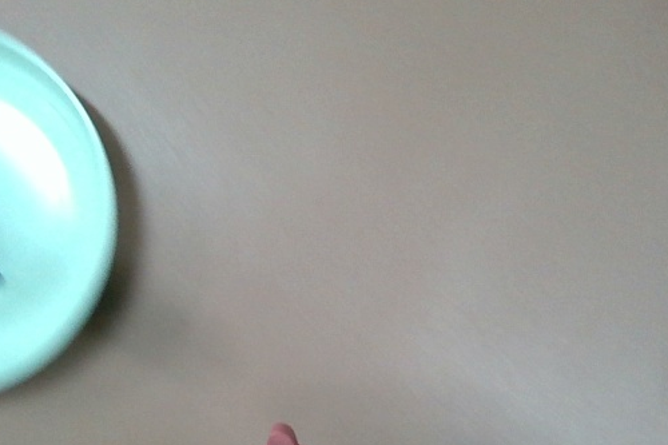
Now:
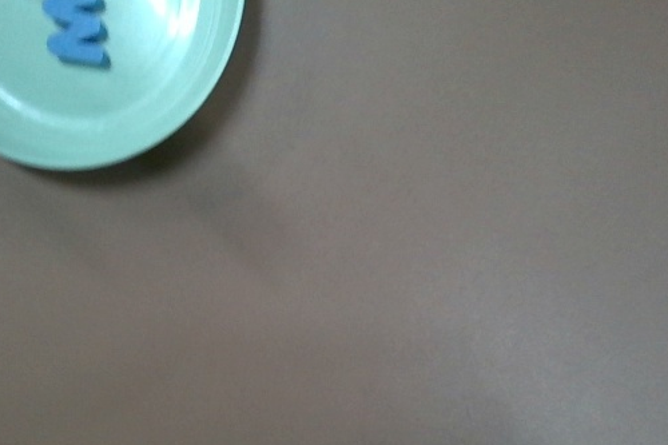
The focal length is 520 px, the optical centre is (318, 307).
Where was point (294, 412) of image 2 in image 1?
out of view
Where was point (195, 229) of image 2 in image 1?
[125, 412]
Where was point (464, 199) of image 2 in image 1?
[383, 308]
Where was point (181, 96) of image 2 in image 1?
[75, 291]
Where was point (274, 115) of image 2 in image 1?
[174, 281]
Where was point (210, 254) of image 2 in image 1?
[146, 433]
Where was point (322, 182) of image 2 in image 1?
[239, 331]
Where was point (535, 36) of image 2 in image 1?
[400, 142]
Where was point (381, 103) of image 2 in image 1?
[274, 241]
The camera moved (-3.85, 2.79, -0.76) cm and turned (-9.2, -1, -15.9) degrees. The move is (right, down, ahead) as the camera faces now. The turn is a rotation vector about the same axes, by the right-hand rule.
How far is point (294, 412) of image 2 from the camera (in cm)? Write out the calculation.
Same point in image 1: out of view, so can't triangulate
Estimated depth ≈ 33.8 cm
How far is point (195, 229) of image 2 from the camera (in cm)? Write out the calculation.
Same point in image 1: (125, 412)
Lens distortion: small
With the camera's turn undone = (125, 412) rotated by (9.2, 1, 15.9) degrees = (128, 274)
Disparity in x = 128 - 195 = -67 px
Pixels from centre = 128 - 318 = -190 px
Depth = (focal length × move right - pixels from centre × move ahead) / disparity = (520 × (-3.85) - (-190) × (-0.76)) / (-67) = (-2002 - 144.4) / (-67) = -2146.4 / (-67) = 32.0 cm
